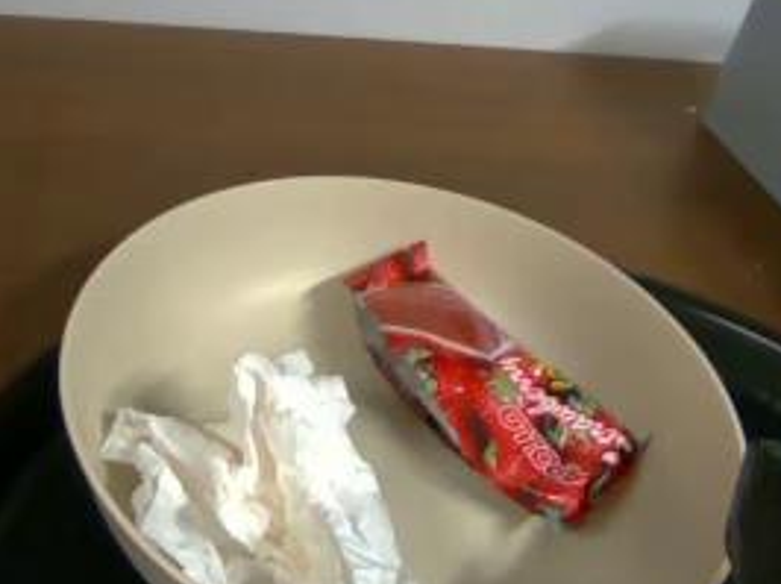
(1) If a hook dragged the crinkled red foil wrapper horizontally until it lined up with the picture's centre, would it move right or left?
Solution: left
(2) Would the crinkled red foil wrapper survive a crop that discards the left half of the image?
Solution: yes
